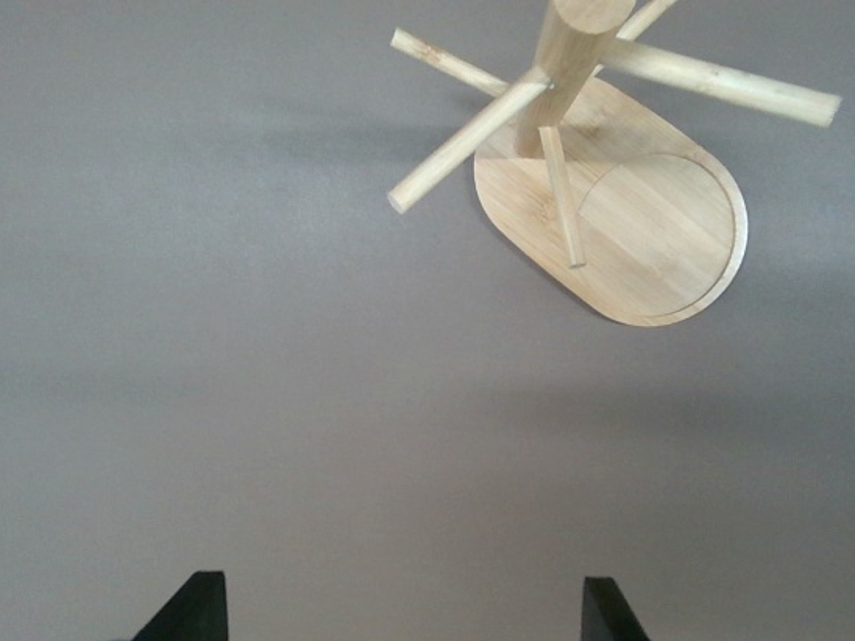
Sideways and up-down adjustment to point the claw at the light-wood mug tree at (627, 211) in millimeters? Use a full sentence. Along its own axes, the gripper should go toward the light-wood mug tree at (627, 211) by 148 mm right and 164 mm up.
Tell me the along-axis distance from the gripper's tips to the light-wood mug tree at (627, 211). (Unit: millimeters) Use a full sentence. The axial distance from the jaws to the light-wood mug tree at (627, 211) is 303 mm.
